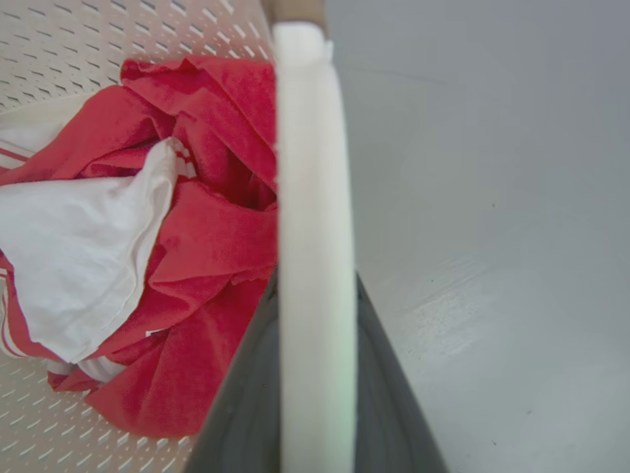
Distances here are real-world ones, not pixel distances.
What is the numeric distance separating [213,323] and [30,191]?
0.13 metres

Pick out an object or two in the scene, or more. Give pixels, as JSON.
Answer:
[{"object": "white handle", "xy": [310, 164]}]

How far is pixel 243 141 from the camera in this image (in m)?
0.16

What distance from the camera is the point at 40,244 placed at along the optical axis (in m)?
0.17

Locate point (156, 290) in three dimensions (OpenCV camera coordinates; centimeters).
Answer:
(-8.0, 2.7, 16.1)

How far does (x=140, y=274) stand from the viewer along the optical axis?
0.16 m

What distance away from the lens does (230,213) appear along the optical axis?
15.9 centimetres

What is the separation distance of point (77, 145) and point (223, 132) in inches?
3.61

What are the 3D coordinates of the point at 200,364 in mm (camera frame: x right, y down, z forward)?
(-61, 68, 168)

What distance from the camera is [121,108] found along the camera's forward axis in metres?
0.17

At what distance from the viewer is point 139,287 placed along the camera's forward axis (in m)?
0.16

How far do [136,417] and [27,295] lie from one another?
0.09 meters

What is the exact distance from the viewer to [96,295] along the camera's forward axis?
0.17m

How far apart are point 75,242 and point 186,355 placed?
8.3 centimetres

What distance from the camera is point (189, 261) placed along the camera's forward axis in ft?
0.51
